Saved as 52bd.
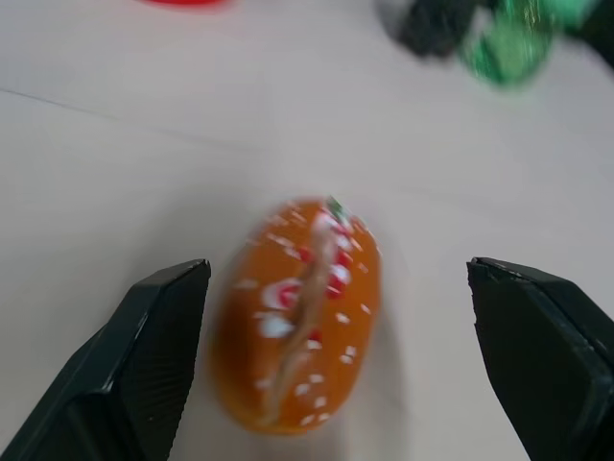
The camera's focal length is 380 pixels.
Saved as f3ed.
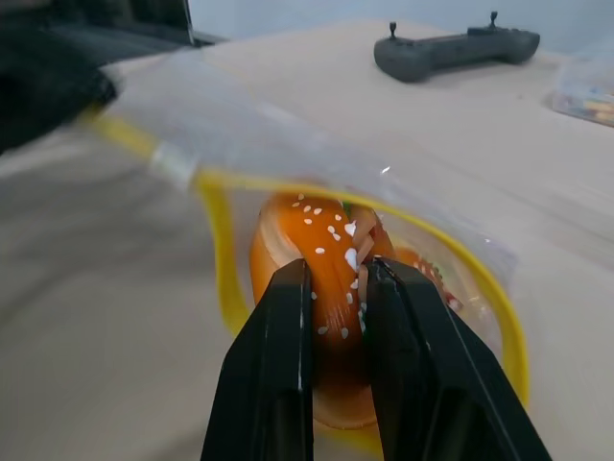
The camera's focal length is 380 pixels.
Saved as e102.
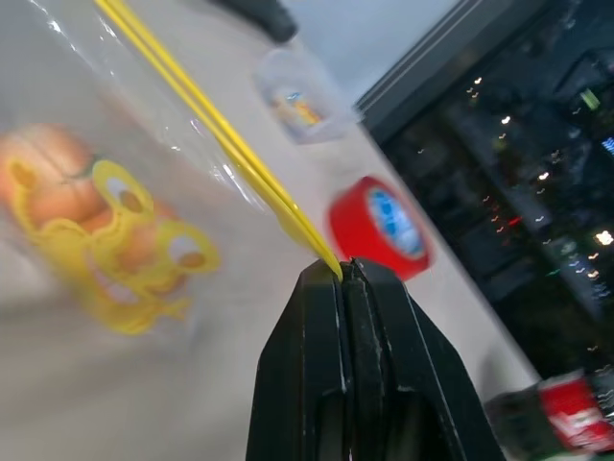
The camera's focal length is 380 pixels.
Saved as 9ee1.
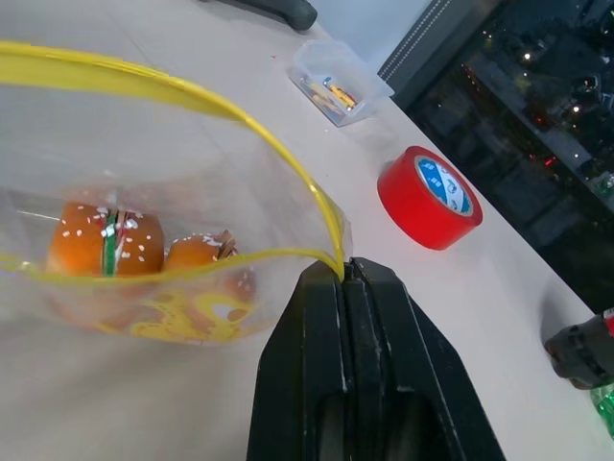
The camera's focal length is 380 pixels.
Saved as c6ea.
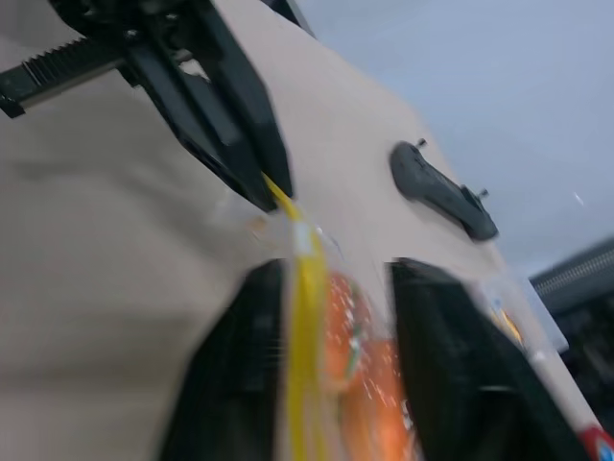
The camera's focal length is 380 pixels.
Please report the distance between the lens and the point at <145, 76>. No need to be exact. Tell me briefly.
The depth is 0.13 meters.
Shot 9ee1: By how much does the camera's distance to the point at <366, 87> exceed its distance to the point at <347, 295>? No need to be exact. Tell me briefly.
0.46 meters farther.
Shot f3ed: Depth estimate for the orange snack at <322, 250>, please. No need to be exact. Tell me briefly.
The orange snack at <322, 250> sits about 0.09 meters away.
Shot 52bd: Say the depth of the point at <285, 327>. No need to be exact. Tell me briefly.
The point at <285, 327> sits about 0.11 meters away.
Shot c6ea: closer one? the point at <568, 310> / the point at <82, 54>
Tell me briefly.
I'd say the point at <82, 54>.
